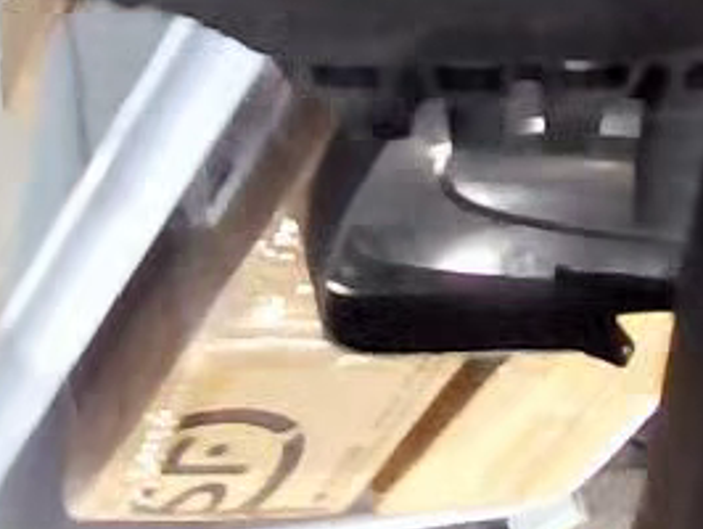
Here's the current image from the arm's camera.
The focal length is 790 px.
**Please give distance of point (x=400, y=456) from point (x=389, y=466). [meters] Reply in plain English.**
The straight-line distance between point (x=400, y=456) and point (x=389, y=466) is 0.009 meters.

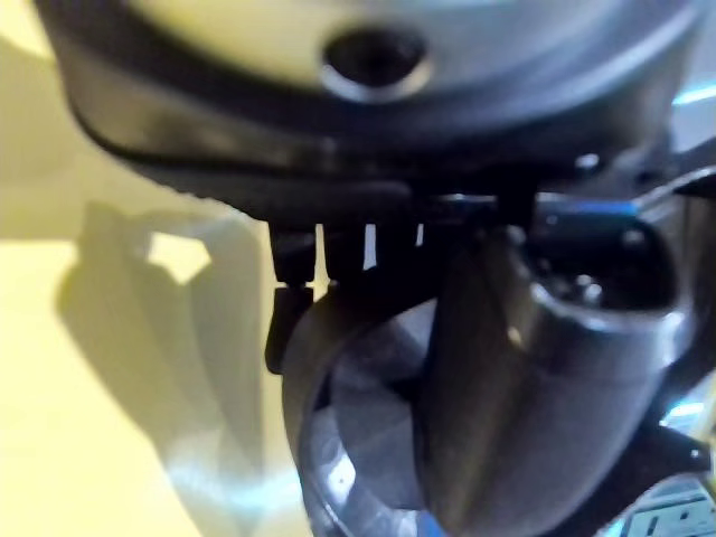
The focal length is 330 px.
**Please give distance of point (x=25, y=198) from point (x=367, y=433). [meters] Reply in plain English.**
The straight-line distance between point (x=25, y=198) and point (x=367, y=433) is 0.113 meters.

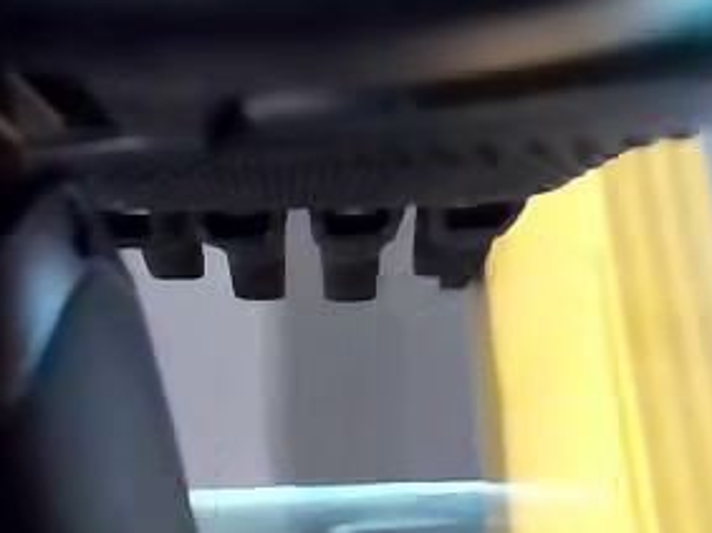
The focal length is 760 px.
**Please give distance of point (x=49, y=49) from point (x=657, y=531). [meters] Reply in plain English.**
The straight-line distance between point (x=49, y=49) and point (x=657, y=531) is 0.269 meters.

